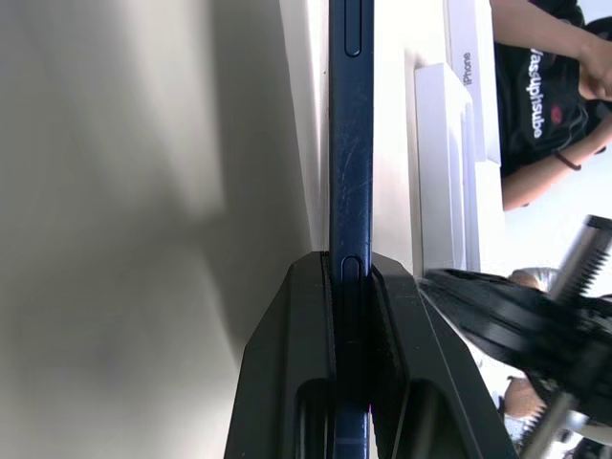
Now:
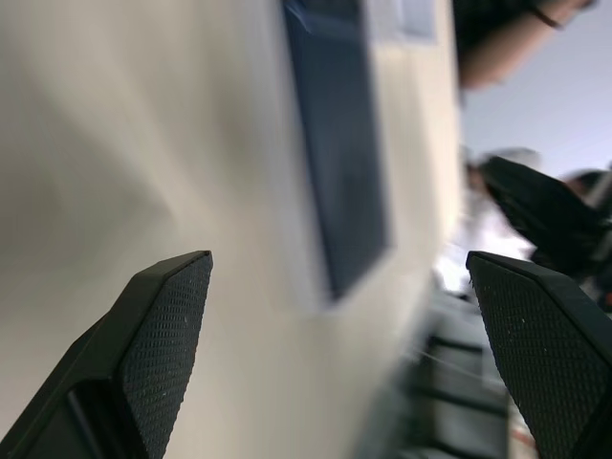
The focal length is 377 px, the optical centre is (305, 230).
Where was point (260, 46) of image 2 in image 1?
[426, 153]
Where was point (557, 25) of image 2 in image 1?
[576, 170]
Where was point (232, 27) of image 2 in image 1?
[418, 143]
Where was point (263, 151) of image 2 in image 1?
[423, 207]
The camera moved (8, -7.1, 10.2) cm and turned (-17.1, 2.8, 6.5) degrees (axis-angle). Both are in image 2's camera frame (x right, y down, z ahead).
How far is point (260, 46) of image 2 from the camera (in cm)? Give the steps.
Match in image 1: (426, 153)
Lens distortion: small
Corrected for the turn = (426, 153) rotated by (17.1, -2.8, -6.5) degrees = (402, 12)
Shift in x = 402 − 260 = 142 px
Pixels from centre = 402 − 305 = 97 px
Depth = (focal length × move right − pixels from centre × move ahead) / shift = (377 × 8 − 97 × 10.2) / 142 = (3016 − 989.4) / 142 = 2026.6 / 142 = 14.3 cm
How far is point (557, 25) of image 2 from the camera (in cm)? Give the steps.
Match in image 1: (576, 170)
Lens distortion: small
Corrected for the turn = (576, 170) rotated by (17.1, -2.8, -6.5) degrees = (561, 16)
Shift in y = 16 − 25 = -9 px, too small to triangulate
Depth ≈ 76.4 cm
